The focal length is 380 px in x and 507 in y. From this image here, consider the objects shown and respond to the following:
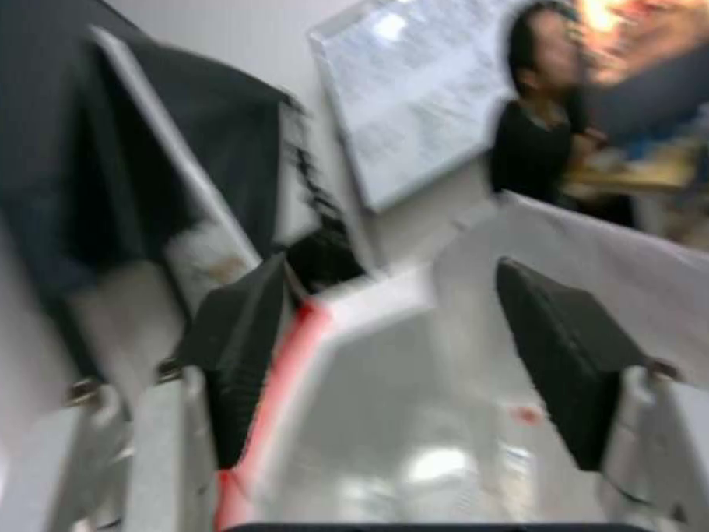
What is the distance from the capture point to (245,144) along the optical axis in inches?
45.34

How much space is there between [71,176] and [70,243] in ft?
0.325

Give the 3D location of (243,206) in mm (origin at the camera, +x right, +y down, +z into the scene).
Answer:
(-334, -133, 1131)

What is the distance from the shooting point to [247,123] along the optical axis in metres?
1.162

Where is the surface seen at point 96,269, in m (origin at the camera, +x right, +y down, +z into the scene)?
(-0.512, 0.005, 0.746)

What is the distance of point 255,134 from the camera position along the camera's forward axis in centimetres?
117.6

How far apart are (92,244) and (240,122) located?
531 mm

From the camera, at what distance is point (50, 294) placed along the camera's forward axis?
2.264ft

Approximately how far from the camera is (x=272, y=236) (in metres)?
1.186

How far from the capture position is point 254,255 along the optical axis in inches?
43.86

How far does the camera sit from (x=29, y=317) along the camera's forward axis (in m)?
0.732

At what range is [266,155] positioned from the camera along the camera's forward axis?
1.193 meters

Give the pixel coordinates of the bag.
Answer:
[419,421]
